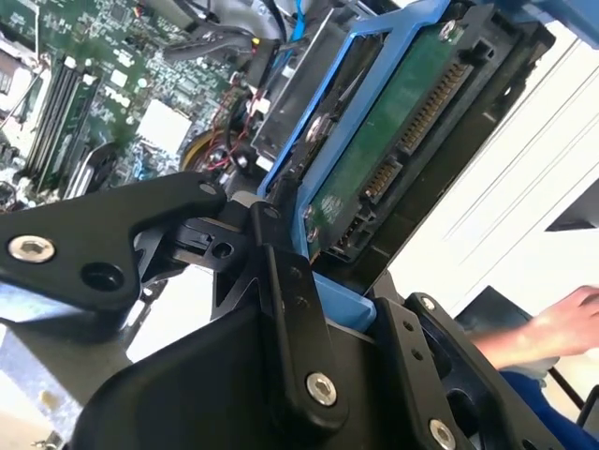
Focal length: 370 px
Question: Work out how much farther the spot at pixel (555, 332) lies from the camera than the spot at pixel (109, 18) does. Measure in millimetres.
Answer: 291

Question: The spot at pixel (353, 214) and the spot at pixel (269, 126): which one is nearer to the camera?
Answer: spot at pixel (353, 214)

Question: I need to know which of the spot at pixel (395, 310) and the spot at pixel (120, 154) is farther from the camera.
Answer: spot at pixel (120, 154)

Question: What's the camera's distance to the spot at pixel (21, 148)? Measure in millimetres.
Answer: 403

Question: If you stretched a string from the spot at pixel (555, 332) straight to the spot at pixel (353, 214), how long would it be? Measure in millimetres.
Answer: 714

